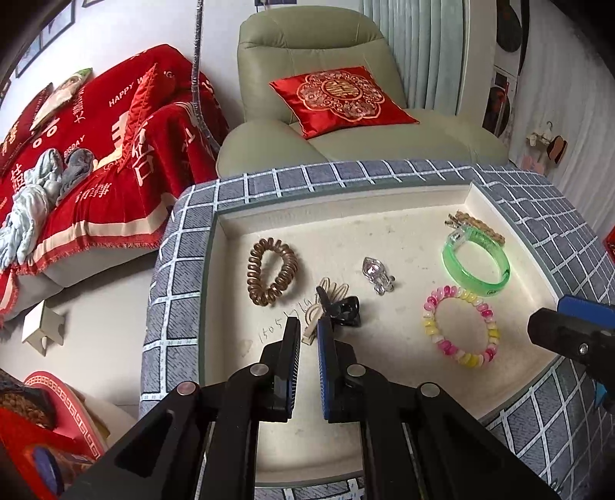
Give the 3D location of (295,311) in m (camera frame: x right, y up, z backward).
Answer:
(-0.011, -0.035, -0.171)

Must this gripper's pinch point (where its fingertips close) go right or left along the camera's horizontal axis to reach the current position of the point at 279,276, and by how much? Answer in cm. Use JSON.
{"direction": "left", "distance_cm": 2.2}

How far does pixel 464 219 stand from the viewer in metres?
0.207

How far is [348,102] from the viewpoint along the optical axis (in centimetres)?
64.7

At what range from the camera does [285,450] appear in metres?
0.110

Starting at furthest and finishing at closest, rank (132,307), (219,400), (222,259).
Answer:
(132,307) > (222,259) > (219,400)

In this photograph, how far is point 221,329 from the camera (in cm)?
15.8

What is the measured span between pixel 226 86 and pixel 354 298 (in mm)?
1432

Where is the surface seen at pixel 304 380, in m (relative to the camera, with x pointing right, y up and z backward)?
(-0.004, -0.075, -0.139)

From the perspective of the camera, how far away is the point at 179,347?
15.5 centimetres

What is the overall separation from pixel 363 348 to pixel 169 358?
0.473 ft

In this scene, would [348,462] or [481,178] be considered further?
[481,178]

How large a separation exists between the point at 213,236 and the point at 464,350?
0.219 metres

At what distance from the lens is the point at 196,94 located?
1.561ft

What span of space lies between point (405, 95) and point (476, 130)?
0.516m

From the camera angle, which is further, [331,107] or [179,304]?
[331,107]

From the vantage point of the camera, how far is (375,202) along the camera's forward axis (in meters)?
0.226

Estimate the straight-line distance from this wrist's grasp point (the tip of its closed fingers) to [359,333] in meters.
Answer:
0.045

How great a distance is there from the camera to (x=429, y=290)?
174 mm

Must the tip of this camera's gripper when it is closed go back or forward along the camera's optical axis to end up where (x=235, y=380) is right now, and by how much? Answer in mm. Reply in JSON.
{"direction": "back", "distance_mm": 58}

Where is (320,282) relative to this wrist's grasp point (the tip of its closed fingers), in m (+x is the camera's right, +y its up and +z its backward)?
(0.008, 0.019, -0.053)

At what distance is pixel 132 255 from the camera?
761 millimetres

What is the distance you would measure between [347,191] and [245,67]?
0.984 m

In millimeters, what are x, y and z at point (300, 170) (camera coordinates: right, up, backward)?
(-13, 124, -302)

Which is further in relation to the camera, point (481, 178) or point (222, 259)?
point (481, 178)

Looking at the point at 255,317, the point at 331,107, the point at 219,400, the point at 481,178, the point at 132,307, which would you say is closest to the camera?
the point at 219,400

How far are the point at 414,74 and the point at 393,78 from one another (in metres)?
0.132
